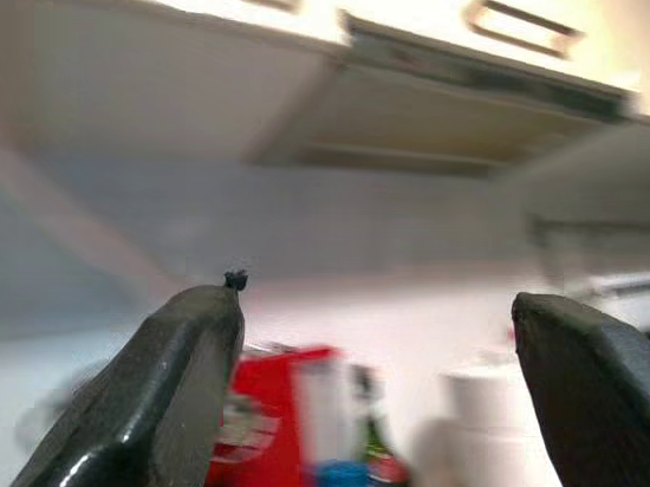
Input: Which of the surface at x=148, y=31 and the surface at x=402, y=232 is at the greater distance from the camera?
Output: surface at x=402, y=232
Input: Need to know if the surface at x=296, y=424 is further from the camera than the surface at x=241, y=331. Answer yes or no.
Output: yes
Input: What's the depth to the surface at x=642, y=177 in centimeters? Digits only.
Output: 105.3
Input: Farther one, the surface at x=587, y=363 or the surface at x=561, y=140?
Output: surface at x=561, y=140
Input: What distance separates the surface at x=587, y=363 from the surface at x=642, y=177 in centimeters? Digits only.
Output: 120.4
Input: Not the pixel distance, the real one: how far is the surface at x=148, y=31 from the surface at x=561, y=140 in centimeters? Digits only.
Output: 69.6
